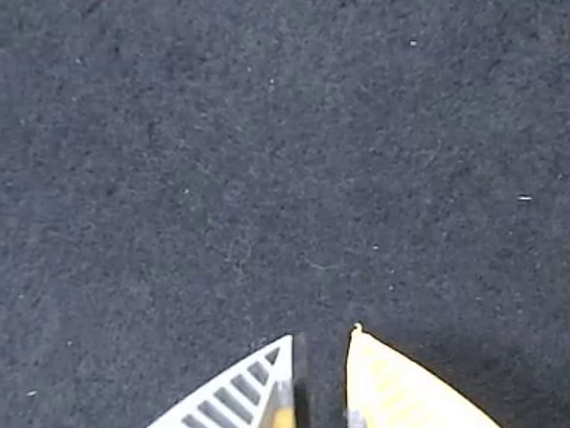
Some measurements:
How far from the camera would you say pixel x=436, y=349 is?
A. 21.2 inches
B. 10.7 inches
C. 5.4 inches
C
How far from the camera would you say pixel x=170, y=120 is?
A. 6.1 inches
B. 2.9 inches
A
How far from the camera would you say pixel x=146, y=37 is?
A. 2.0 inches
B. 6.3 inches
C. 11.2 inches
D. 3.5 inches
B
